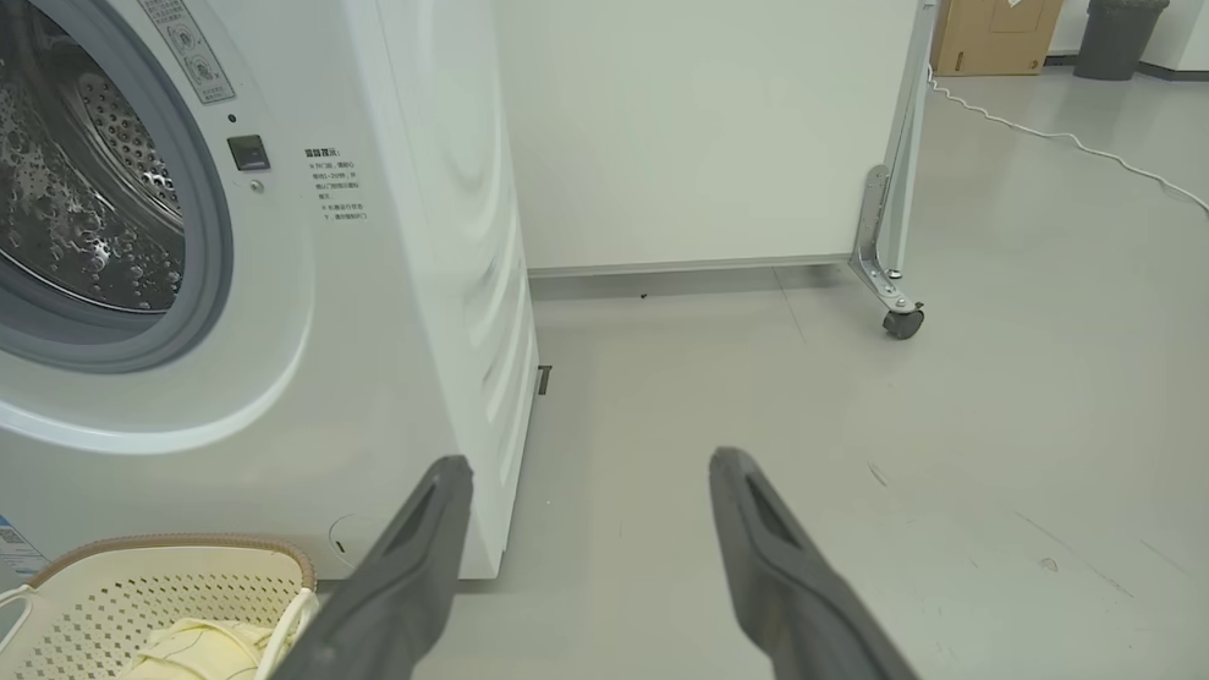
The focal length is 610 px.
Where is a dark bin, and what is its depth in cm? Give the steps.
Location: (1120, 37)
Endpoints: (1086, 28), (1147, 43)
Size in pixels = √((1147 - 1086)² + (43 - 28)²) = 63 px
Physical size ≈ 23.9 cm
Distance = focal length · physical size / size in pixels = 610 · 23.9 / 63 = 231.4 cm
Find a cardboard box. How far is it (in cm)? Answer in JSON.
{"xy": [1003, 11], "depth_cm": 230.6}
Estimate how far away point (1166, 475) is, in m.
0.695
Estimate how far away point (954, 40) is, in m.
2.374
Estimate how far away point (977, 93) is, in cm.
217.8
